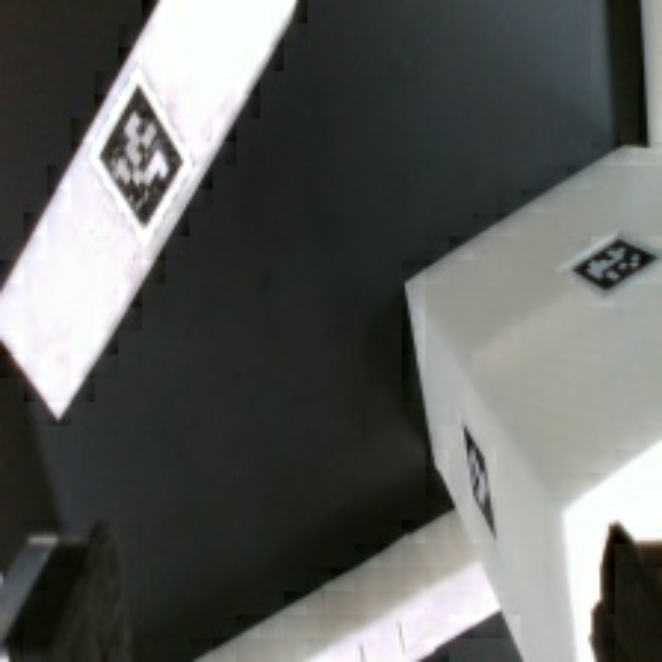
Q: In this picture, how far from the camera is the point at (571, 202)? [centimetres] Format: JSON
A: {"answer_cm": 22.0}
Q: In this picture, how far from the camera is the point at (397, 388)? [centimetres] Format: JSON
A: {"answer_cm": 24.7}
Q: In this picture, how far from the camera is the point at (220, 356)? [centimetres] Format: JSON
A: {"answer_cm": 23.3}
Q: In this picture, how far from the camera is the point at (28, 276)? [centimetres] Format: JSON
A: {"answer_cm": 16.1}
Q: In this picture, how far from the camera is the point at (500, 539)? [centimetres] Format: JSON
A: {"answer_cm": 16.4}
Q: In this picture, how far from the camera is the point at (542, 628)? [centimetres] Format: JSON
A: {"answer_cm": 14.2}
